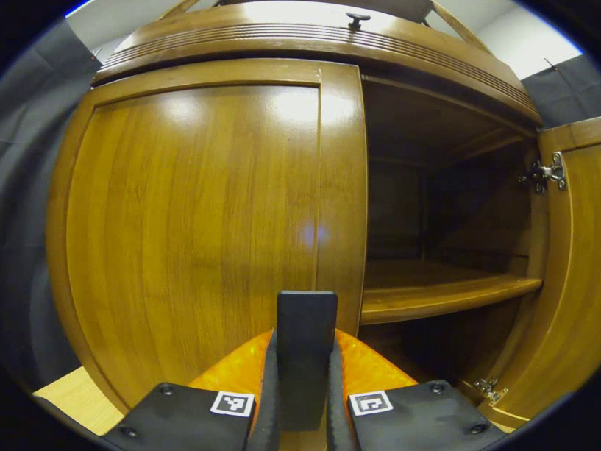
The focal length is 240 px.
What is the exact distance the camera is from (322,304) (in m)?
0.110

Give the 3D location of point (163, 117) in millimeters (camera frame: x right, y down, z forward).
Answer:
(-102, -92, 137)

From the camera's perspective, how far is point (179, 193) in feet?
0.464

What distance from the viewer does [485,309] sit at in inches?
10.24

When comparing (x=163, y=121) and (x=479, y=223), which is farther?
(x=479, y=223)

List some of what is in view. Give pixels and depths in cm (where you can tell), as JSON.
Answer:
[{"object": "black handle", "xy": [306, 338], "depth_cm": 10.5}, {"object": "shelf", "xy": [440, 290]}]

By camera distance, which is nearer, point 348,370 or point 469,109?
point 348,370

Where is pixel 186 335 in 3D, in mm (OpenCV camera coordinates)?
(-83, 91, 140)

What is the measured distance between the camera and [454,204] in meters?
0.387

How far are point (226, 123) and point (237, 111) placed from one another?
13mm

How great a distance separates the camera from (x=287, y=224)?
0.148m

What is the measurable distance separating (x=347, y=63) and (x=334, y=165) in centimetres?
11.3

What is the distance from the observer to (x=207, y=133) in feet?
0.467

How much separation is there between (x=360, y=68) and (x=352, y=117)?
0.067m

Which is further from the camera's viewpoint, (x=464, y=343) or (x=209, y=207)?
(x=464, y=343)

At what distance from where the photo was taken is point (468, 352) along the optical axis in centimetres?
26.3

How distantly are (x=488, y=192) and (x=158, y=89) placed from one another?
451mm

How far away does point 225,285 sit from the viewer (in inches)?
5.67
